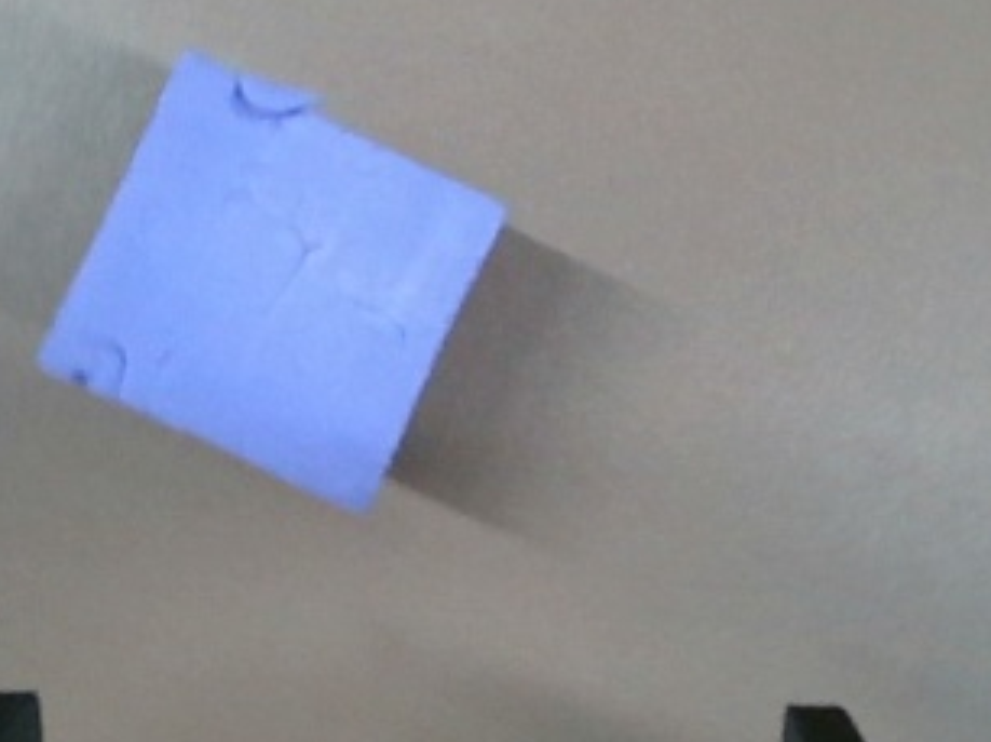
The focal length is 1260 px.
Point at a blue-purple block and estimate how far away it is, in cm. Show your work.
Pixel: (276, 273)
Endpoints: (110, 201), (436, 353)
Size in the image = sqrt((436 - 110)^2 + (353 - 201)^2) = 360 px
True size: about 6.1 cm
Depth = focal length * true size / size in the image = 1260 * 6.1 / 360 = 21.4 cm
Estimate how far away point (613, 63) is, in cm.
27.1
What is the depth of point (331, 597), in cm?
27.1
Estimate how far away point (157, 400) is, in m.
0.212
